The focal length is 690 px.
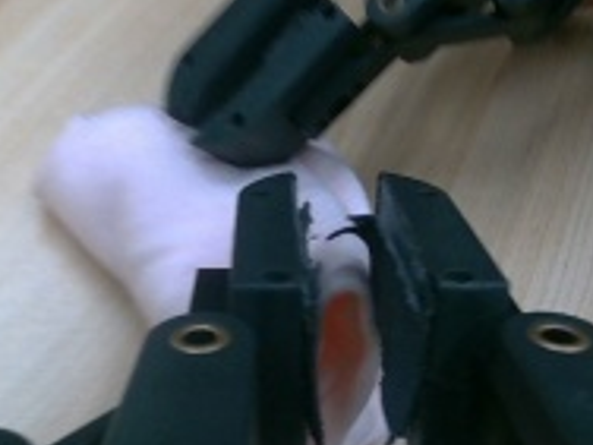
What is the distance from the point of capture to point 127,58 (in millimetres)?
197

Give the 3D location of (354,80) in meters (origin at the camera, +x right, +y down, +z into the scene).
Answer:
(0.012, -0.028, 0.138)

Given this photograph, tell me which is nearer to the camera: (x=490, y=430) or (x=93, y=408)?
(x=490, y=430)

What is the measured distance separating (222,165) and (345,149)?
0.176 ft

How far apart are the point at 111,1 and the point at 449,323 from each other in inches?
6.94

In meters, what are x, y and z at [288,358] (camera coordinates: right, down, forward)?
(-0.001, 0.014, 0.071)

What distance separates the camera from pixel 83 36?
19.9 cm

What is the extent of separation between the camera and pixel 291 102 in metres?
0.14

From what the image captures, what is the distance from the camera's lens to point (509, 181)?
18.9cm

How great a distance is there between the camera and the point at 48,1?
8.13 inches

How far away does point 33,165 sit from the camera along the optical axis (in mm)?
170

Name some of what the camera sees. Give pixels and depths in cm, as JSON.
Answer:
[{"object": "pink sock", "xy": [146, 203], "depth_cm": 13.1}]

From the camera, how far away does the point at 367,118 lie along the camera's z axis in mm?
196

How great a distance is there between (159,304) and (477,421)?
0.208 ft

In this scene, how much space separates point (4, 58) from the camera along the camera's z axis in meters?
0.19

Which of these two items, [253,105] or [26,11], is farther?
[26,11]
